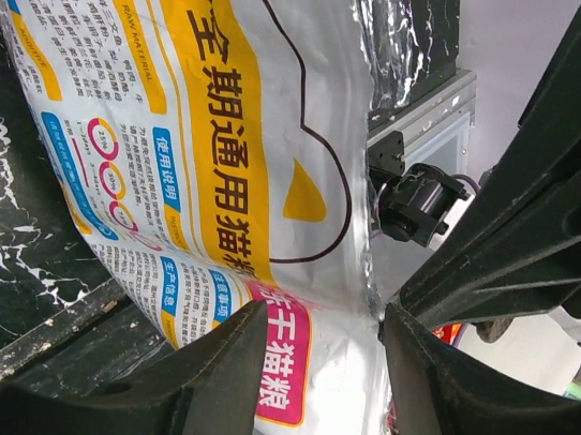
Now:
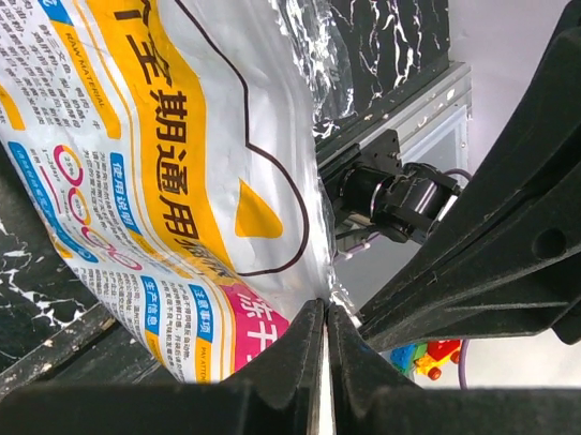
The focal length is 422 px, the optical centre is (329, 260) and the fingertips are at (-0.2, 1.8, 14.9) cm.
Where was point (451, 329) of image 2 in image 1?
[471, 312]
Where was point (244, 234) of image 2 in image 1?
[290, 215]
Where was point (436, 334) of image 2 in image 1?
[458, 318]
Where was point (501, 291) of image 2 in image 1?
[525, 271]
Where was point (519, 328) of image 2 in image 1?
[533, 307]
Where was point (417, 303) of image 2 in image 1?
[451, 286]
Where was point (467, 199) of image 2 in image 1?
[493, 186]
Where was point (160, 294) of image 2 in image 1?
[179, 275]
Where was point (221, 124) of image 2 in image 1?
[276, 104]
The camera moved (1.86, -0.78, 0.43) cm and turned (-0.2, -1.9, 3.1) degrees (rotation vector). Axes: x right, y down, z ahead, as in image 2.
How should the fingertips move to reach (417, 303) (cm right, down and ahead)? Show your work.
Match in image 1: (451, 286)
Lens distortion: small
With the camera's turn undone = (451, 286) rotated by (0.2, 1.9, -3.1) degrees = (467, 278)
Shift in x = 467 − 417 = 50 px
Pixels from centre = 467 − 329 = 138 px
Depth = (focal length × move right − pixels from centre × move ahead) / shift = (422 × 1.86 − 138 × 0.43) / 50 = (784.92 − 59.34) / 50 = 725.58 / 50 = 14.5 cm
Right of the camera = (x − centre x) × depth / focal length = (417 − 329) × 14.5 / 422 = 3.0 cm
Down from the camera = (y − centre y) × depth / focal length = (303 − 260) × 14.5 / 422 = 1.5 cm
Offset = (right, down, depth) − fingertips = (3.0, 1.5, 14.5) − (-0.2, 1.8, 14.9) = (3.2, -0.3, -0.4) cm
Is that point where the fingertips would close? maybe
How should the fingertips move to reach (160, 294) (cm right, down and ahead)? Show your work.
Match in image 1: (179, 275)
Lens distortion: small
With the camera's turn undone = (179, 275) rotated by (0.2, 1.9, -3.1) degrees = (196, 281)
Shift in x = 196 − 160 = 36 px
Pixels from centre = 196 − 329 = -133 px
Depth = (focal length × move right − pixels from centre × move ahead) / shift = (422 × 1.86 − (-133) × 0.43) / 36 = (784.92 − (-57.19)) / 36 = 842.11 / 36 = 23.4 cm
Right of the camera = (x − centre x) × depth / focal length = (160 − 329) × 23.4 / 422 = -9.4 cm
Down from the camera = (y − centre y) × depth / focal length = (294 − 260) × 23.4 / 422 = 1.9 cm
Offset = (right, down, depth) − fingertips = (-9.4, 1.9, 23.4) − (-0.2, 1.8, 14.9) = (-9.2, 0.1, 8.5) cm
Is that point where the fingertips would close? no
